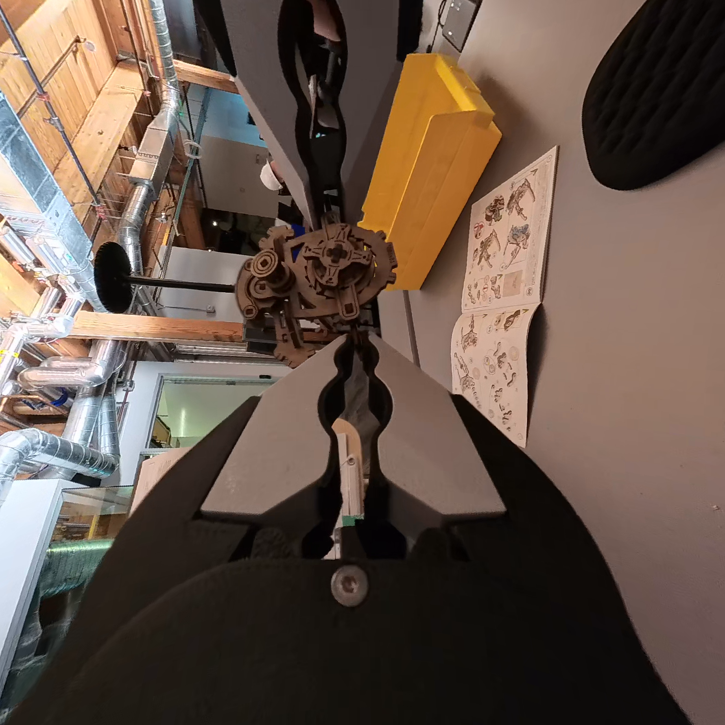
Q1. Give me the range from the camera to the open booklet @ (x=505, y=297).
A1. 0.37 meters

Q2. Are the camera and pixel (x=362, y=125) separated by more than 0.08 meters?
A2. yes

Q3. What distance is the wooden model @ (x=318, y=277) from the camera at?
A3. 0.14 meters

